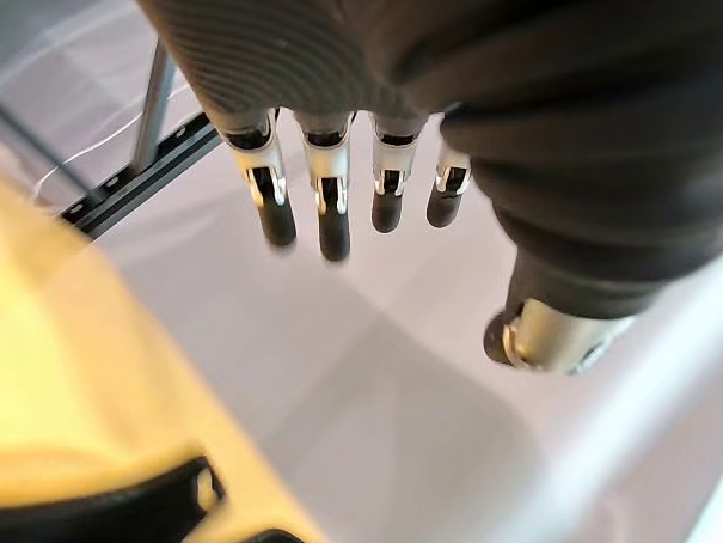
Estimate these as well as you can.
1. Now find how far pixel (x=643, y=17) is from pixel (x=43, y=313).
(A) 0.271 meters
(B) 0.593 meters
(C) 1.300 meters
A
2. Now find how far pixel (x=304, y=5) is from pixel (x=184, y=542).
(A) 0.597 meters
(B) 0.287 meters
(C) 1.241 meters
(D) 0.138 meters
D
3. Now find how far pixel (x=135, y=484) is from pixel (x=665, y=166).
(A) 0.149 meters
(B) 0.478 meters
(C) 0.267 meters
A
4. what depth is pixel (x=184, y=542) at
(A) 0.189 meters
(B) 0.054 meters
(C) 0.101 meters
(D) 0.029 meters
C
